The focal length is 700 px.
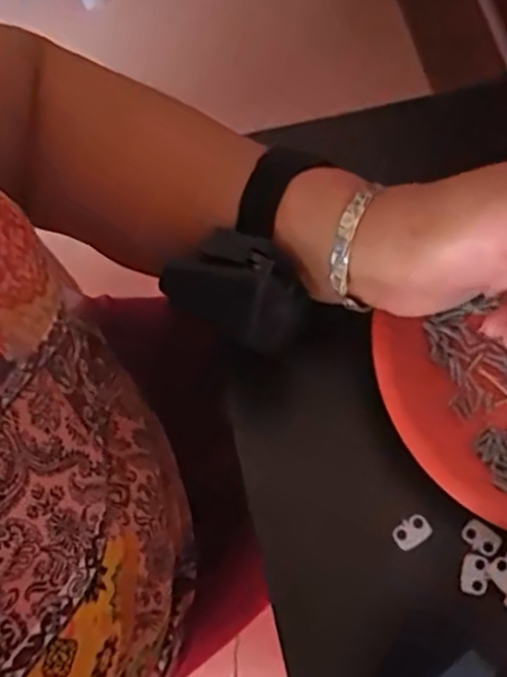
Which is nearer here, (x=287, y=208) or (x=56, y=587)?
(x=56, y=587)

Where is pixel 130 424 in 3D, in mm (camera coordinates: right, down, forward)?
(-68, 49, 382)

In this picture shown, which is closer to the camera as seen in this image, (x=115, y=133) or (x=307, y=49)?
(x=115, y=133)

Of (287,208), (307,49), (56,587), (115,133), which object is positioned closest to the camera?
(56,587)

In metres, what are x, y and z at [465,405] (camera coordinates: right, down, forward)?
(0.110, 0.036, 0.357)

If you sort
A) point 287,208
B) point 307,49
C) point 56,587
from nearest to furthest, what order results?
1. point 56,587
2. point 287,208
3. point 307,49

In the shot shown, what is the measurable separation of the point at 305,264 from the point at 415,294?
50 mm

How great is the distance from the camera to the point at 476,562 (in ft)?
1.08

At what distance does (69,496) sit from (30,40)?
24.1 cm

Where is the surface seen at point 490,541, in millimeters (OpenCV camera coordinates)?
(117, 101, 334)

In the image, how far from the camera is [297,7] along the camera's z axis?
59.68 inches

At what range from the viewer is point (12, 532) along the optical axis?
0.795 feet

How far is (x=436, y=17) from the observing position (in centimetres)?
153.9

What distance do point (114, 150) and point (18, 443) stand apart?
0.17 meters

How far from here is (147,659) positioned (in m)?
0.35

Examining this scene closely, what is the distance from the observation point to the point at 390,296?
307 mm

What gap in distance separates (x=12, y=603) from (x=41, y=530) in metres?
0.03

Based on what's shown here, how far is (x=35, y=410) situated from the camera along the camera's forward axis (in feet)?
0.92

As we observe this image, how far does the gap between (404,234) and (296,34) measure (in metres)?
1.36

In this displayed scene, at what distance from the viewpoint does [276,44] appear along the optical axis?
4.975ft

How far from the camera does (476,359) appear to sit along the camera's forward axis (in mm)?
365

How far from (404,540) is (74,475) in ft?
0.54
